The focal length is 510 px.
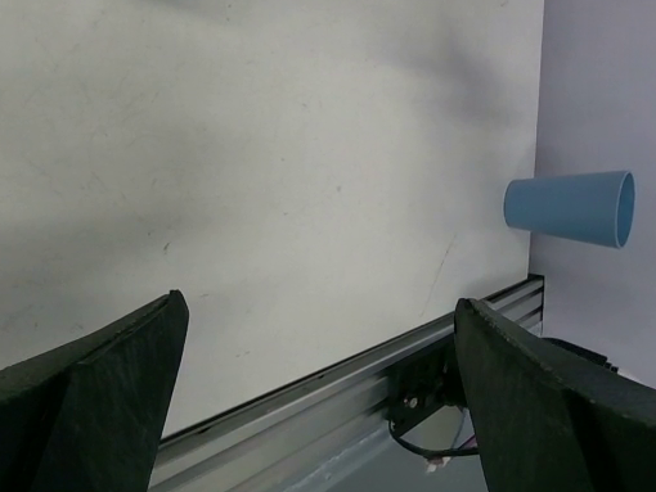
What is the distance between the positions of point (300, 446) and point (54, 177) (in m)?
0.256

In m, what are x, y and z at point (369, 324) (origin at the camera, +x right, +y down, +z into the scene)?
(0.036, 0.066, 0.427)

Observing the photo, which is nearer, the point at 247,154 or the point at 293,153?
the point at 247,154

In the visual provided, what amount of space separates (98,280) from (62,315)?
0.075 ft

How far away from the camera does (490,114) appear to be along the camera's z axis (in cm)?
55.3

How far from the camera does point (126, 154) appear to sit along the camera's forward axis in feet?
0.842

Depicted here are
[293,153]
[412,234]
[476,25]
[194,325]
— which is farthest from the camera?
[476,25]

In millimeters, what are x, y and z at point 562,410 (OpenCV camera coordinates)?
(36, 25, 75)

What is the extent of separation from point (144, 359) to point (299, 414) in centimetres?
27.3

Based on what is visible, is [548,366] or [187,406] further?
[187,406]

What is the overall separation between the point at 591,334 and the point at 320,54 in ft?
1.876

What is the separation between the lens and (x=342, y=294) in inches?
15.59

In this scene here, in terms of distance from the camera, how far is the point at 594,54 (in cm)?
64.3

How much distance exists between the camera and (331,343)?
0.392m

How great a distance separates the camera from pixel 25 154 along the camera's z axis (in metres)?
0.223

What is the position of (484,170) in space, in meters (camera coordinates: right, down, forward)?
(0.174, -0.084, 0.556)

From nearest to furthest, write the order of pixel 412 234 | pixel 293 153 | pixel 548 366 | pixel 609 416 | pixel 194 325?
pixel 609 416 → pixel 548 366 → pixel 194 325 → pixel 293 153 → pixel 412 234

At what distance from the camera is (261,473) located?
350 mm

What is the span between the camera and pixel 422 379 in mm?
477

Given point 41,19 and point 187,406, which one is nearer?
point 41,19

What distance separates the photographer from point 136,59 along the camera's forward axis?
255mm

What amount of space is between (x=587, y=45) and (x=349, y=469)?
0.599 meters
